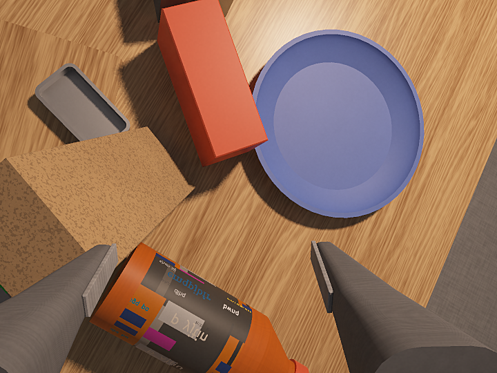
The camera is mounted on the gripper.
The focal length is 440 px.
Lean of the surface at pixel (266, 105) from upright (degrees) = 62
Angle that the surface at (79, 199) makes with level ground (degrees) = 65
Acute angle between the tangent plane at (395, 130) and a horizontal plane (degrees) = 24
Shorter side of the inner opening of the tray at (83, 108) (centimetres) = 3
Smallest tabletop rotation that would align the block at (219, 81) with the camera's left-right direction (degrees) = 70
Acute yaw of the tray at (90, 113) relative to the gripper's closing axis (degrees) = 46
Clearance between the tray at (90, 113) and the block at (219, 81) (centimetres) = 5
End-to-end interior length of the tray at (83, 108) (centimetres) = 7
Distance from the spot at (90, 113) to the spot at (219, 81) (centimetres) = 12
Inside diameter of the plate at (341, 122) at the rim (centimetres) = 17
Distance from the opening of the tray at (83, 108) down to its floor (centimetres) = 1
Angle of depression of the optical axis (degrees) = 75
